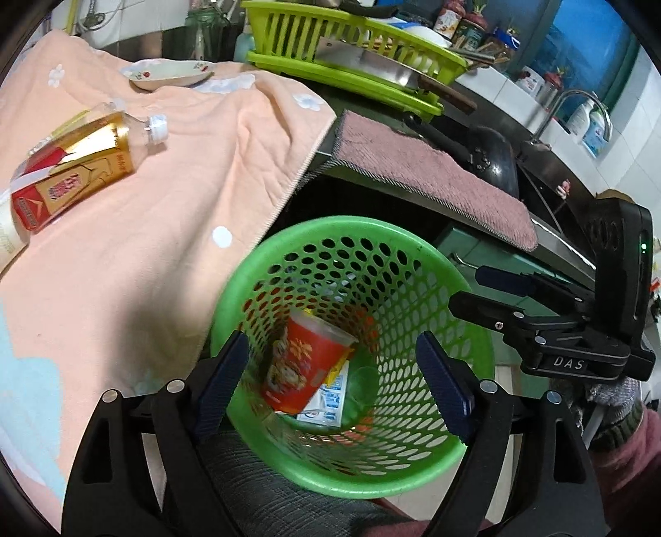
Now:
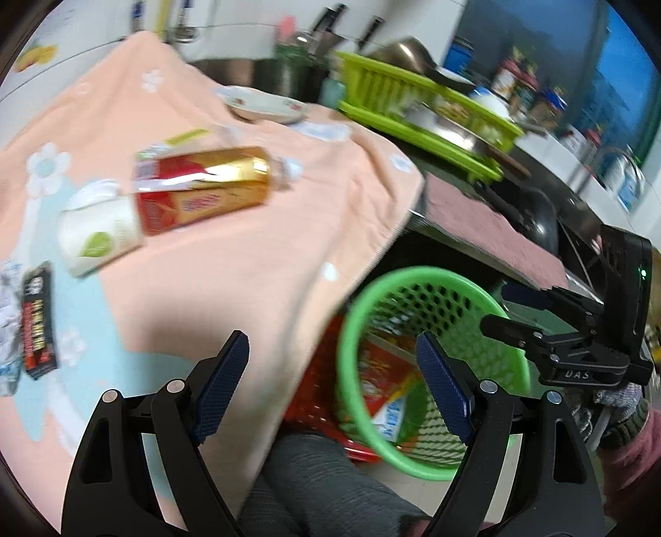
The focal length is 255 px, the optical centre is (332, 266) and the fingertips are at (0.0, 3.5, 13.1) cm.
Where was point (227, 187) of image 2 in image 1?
[84, 163]
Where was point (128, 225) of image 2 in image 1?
[8, 229]
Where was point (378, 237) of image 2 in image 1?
[277, 187]
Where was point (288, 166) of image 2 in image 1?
[153, 124]
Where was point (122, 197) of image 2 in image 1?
[5, 203]
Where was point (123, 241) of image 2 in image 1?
[7, 246]
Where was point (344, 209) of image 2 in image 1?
[229, 160]
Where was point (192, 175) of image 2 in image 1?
[55, 160]
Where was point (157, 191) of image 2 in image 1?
[25, 187]
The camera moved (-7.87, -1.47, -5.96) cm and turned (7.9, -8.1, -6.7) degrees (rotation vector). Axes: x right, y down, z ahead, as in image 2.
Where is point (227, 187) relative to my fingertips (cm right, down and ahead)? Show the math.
Match in image 1: (84, 163)
Lens distortion: too large to triangulate
Depth ≈ 22.2 cm
Right of the camera ≈ -10.1 cm
Down from the camera ≈ -7.6 cm
Offset = (right, down, depth) - fingertips = (-10.1, -7.6, 22.2) - (0.0, 3.5, 13.1) = (-10.1, -11.1, 9.1) cm
Between the fingers? no
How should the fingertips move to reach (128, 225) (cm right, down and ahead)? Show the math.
Match in image 1: (8, 229)
Lens distortion: too large to triangulate
Depth ≈ 17.1 cm
Right of the camera ≈ -18.2 cm
Down from the camera ≈ -3.7 cm
Offset = (right, down, depth) - fingertips = (-18.2, -3.7, 17.1) - (0.0, 3.5, 13.1) = (-18.2, -7.2, 4.0) cm
Between the fingers? no
